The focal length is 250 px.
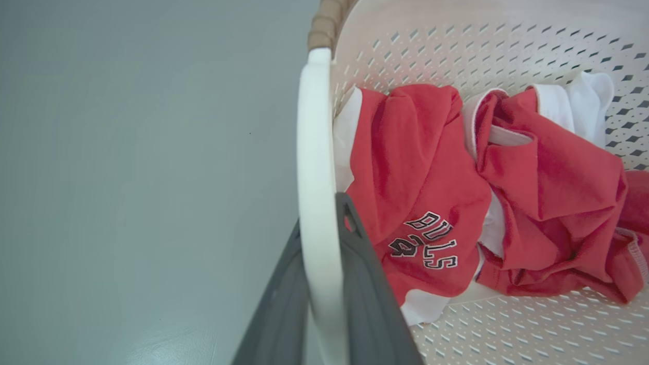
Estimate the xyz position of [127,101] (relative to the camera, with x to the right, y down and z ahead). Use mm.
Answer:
(-181, -74, 227)

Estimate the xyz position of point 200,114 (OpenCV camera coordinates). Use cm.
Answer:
(-11.6, -6.3, 23.4)

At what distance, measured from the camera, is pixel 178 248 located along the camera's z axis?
0.717ft

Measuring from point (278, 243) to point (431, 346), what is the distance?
14.6cm

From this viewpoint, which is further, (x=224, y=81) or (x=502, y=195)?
(x=224, y=81)

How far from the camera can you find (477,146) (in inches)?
7.08

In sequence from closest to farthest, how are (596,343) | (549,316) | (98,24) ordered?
(596,343)
(549,316)
(98,24)

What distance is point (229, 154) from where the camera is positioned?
0.233 meters

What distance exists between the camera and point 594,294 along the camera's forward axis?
188 millimetres

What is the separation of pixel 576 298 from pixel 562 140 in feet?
0.436

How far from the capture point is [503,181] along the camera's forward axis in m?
0.168

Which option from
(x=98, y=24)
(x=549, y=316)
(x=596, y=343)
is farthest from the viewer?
(x=98, y=24)

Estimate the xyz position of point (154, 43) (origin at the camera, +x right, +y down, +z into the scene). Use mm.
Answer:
(-162, -132, 236)

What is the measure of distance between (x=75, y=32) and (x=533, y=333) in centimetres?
46.6

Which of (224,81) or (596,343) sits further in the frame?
(224,81)

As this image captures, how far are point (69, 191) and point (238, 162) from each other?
5.89 inches

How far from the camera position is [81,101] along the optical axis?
0.222 m

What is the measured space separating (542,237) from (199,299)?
0.280 metres

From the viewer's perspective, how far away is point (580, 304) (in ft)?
0.597

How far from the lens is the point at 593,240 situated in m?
0.165

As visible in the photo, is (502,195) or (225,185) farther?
(225,185)

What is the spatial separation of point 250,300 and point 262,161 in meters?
0.127

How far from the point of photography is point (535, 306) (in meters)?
0.192
